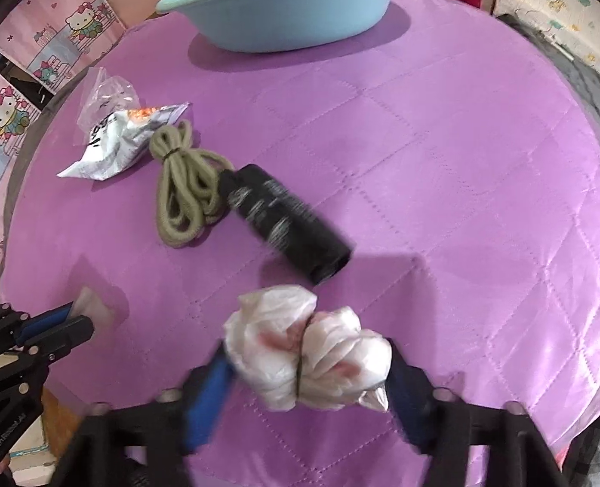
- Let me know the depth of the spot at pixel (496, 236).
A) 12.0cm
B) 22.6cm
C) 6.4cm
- A
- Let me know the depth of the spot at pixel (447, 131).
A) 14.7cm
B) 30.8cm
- A
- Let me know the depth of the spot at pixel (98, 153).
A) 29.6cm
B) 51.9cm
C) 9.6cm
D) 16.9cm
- D
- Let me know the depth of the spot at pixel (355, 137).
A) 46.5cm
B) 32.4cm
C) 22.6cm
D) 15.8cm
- D
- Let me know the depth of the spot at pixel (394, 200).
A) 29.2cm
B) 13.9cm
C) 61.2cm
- B
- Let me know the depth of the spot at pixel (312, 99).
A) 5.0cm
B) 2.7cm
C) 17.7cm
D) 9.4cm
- C
